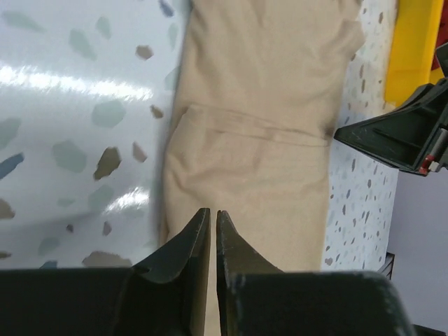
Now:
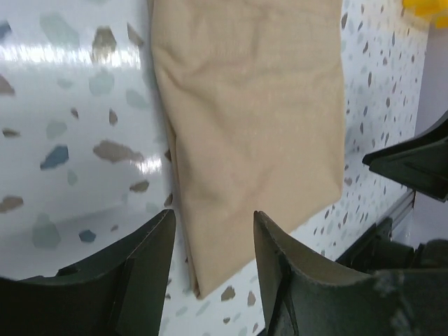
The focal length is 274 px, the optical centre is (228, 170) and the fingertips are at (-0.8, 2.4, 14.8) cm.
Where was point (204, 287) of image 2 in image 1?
out of view
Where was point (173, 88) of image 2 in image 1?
[176, 188]
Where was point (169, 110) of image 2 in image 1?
[167, 207]
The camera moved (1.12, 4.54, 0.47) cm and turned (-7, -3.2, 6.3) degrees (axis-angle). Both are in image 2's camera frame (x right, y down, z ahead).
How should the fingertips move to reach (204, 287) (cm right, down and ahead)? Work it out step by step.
Same point in image 1: out of view, so can't triangulate
Estimated depth ≈ 21.2 cm
Right of the camera ≈ -1.9 cm
Down from the camera ≈ 9.2 cm
Offset = (right, down, depth) − fingertips = (-1.9, 9.2, 21.2) − (-0.8, 2.4, 14.8) = (-1.1, 6.8, 6.4) cm
Is that point where the fingertips would close? no
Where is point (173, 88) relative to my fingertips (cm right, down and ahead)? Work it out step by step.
Same point in image 1: (176, 188)
Lens distortion: small
Without the rotation = (176, 188) rotated by (7, 3.2, -6.3) degrees = (192, 159)
Parallax in y = 159 − 88 = 71 px
Pixels from centre = 159 − 170 = -11 px
Depth = (focal length × move down − pixels from centre × move ahead) ÷ parallax = (274 × 4.54 − (-11) × 0.47) ÷ 71 = (1243.96 − (-5.17)) ÷ 71 = 1249.13 ÷ 71 = 17.6 cm
Right of the camera = (x − centre x) × depth ÷ focal length = (173 − 228) × 17.6 ÷ 274 = -3.5 cm
Down from the camera = (y − centre y) × depth ÷ focal length = (88 − 170) × 17.6 ÷ 274 = -5.3 cm
Offset = (right, down, depth) − fingertips = (-3.5, -5.3, 17.6) − (-0.8, 2.4, 14.8) = (-2.7, -7.7, 2.8) cm
Is that point where the fingertips would close? no
